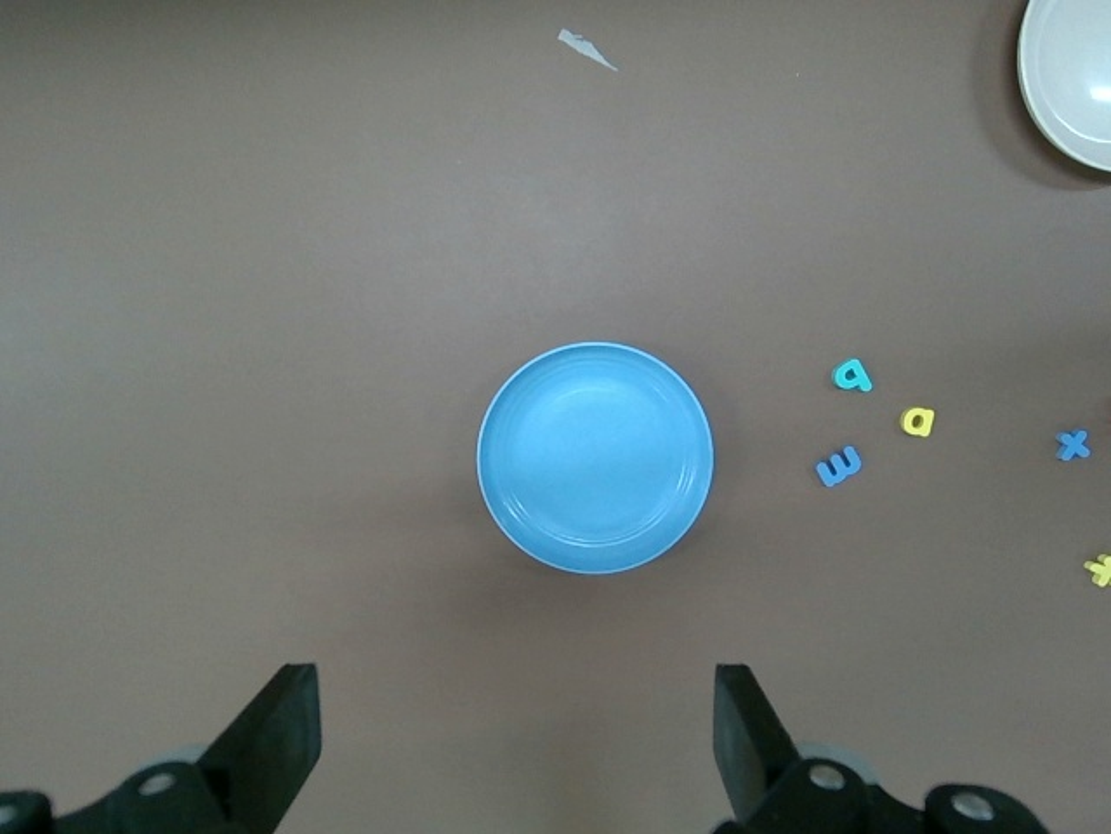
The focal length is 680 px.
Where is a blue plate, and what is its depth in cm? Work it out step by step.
Position in the image: (596, 443)
Edges: (478, 457), (712, 457)
Apparent size = 712 - 478 = 234 px
Actual size ≈ 19.6 cm
Distance from the camera = focal length · actual size / apparent size = 680 · 19.6 / 234 = 57.0 cm
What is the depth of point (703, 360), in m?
0.575
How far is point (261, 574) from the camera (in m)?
0.602
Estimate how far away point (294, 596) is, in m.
0.605
